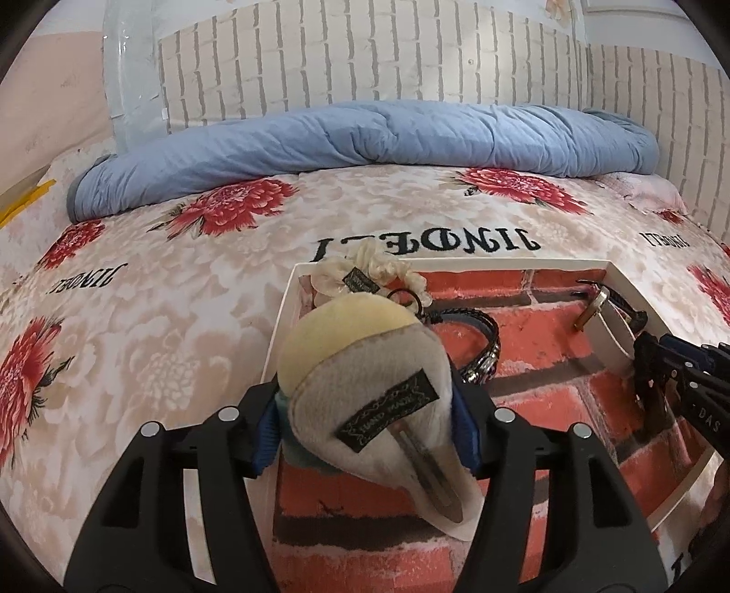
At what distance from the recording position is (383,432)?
0.280 feet

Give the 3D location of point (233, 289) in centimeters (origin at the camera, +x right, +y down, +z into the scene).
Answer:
(-12.6, -0.1, 25.2)

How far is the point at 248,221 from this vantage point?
38.7cm

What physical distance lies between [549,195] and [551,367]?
0.451 metres

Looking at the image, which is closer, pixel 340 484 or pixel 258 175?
pixel 340 484

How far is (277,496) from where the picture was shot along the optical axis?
110 mm

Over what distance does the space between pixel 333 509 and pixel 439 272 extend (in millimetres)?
187

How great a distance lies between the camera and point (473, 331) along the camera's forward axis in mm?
198

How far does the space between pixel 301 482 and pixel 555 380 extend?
17.4 centimetres

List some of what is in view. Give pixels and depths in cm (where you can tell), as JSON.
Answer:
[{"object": "rolled blue quilt", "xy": [365, 137], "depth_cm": 54.5}, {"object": "shallow white tray", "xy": [279, 329]}]

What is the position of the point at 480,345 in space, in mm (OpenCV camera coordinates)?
(83, 39, 187)

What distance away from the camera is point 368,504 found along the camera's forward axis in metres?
0.109

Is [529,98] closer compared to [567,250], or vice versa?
[567,250]

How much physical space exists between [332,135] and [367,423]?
59.5 cm

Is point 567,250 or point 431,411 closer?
point 431,411

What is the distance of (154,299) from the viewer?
243 mm

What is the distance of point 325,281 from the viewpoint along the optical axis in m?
0.210

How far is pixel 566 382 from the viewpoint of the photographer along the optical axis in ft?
0.507
